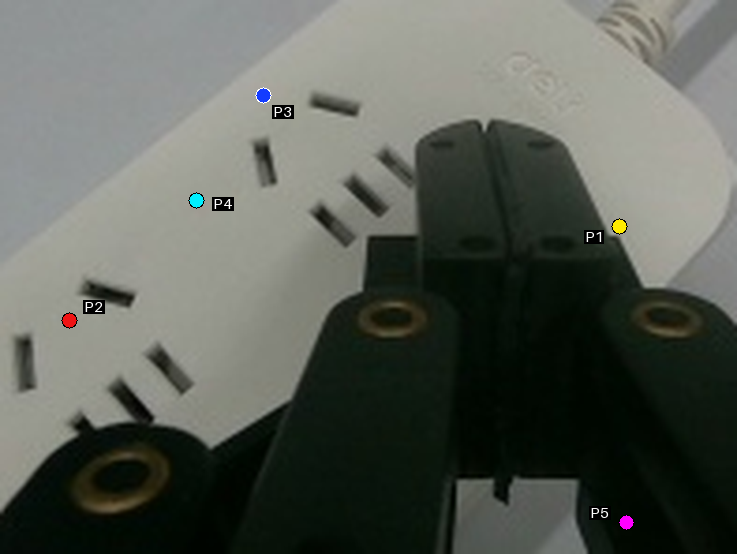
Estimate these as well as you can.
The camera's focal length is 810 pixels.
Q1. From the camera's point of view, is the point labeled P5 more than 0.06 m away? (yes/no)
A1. Yes

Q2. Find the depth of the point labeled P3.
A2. 0.125 m

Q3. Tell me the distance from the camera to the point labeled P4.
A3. 0.120 m

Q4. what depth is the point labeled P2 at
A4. 0.115 m

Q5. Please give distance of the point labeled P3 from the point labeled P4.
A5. 0.020 m

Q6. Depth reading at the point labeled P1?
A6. 0.114 m

